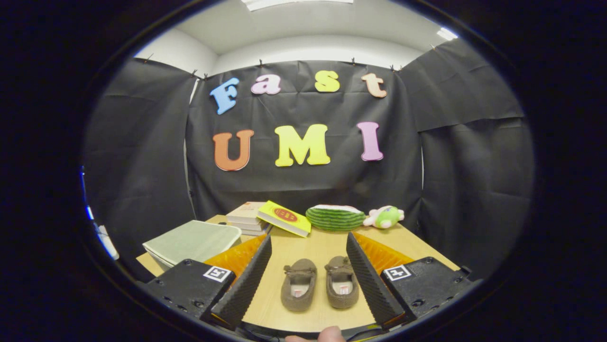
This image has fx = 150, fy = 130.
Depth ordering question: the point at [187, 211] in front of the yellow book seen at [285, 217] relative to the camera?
No.

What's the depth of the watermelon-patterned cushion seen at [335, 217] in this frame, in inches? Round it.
27 in.

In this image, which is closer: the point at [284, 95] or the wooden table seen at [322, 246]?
The wooden table seen at [322, 246].

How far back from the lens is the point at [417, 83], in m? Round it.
0.76 m.

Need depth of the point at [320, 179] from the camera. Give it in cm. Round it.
98 cm.

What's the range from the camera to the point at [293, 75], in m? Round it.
0.95 m.

